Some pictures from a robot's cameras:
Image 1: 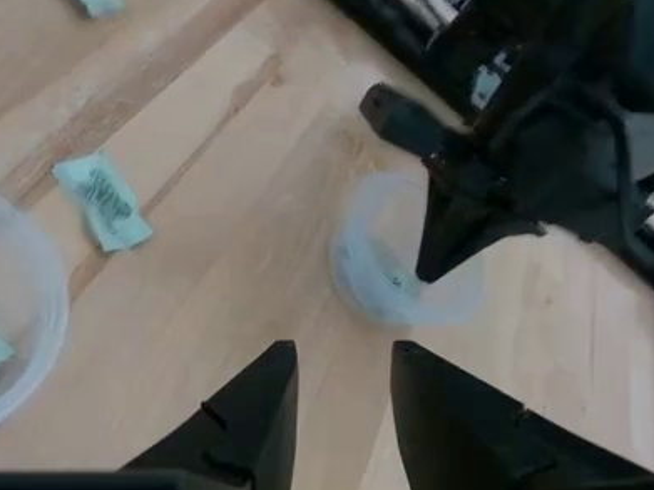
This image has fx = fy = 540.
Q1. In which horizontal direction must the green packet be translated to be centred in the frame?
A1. right

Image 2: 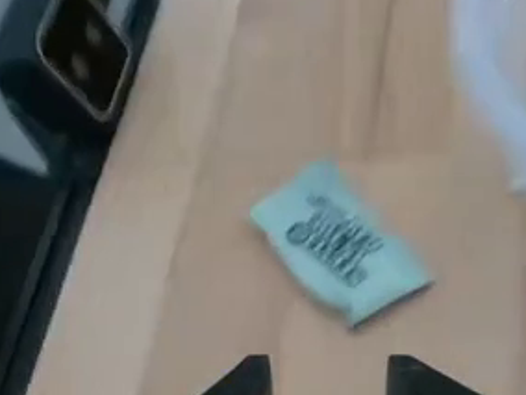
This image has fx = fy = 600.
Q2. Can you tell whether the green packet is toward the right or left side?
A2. right

